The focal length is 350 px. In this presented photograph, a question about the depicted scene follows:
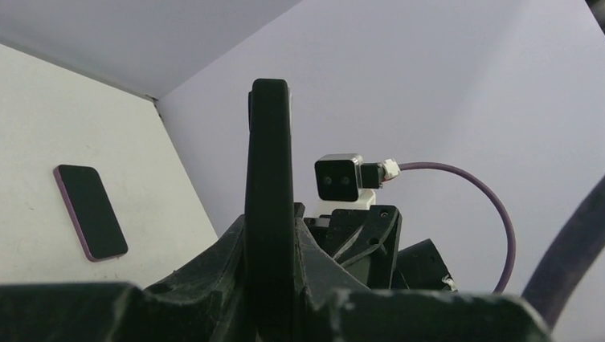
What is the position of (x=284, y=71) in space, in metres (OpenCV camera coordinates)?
(-0.045, -0.239, 0.843)

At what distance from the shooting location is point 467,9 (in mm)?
785

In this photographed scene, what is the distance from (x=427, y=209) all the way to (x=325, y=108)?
32.1 centimetres

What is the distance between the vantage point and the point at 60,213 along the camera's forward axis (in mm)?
438

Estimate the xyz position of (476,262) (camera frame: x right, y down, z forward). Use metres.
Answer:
(0.373, 0.196, 0.753)

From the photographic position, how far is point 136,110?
0.75 metres

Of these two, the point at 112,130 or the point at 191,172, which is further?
the point at 191,172

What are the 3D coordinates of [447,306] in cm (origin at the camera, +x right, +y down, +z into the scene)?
(1.4, 1.3, 3.3)

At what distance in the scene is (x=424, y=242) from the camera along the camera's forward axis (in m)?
0.34

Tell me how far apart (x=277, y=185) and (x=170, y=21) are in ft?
2.33

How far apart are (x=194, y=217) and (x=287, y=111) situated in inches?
26.84

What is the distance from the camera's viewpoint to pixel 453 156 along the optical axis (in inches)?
30.24

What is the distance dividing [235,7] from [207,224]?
0.47 m

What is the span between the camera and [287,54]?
844mm

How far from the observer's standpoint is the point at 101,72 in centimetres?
70.5

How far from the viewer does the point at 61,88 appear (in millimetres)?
567

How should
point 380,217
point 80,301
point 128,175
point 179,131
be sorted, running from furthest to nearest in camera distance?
point 179,131, point 128,175, point 380,217, point 80,301

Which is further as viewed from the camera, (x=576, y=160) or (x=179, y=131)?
(x=179, y=131)

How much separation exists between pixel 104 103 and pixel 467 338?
753 millimetres

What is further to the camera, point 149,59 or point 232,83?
point 232,83

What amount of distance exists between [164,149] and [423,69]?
60.7cm

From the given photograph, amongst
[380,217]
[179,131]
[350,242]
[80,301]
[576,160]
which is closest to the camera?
[80,301]

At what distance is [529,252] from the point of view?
28.80 inches
